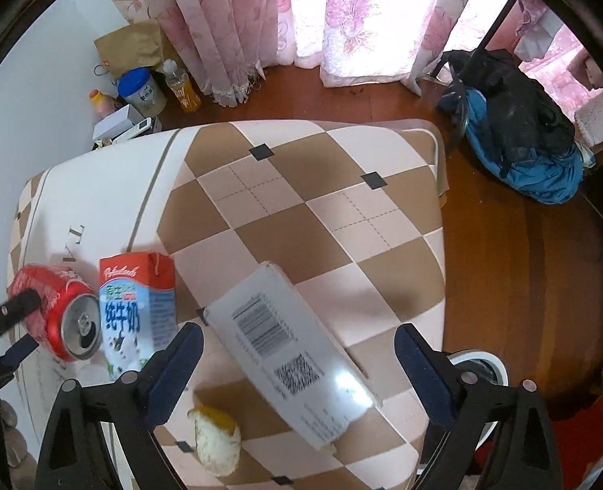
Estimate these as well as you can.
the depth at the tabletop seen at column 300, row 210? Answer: 16.1 centimeters
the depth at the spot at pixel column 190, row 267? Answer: 15.6 centimeters
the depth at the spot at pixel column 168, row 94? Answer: 69.2 centimeters
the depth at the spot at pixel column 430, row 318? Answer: 14.5 centimeters
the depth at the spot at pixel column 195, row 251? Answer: 15.8 centimeters
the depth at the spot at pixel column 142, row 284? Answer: 12.3 centimeters
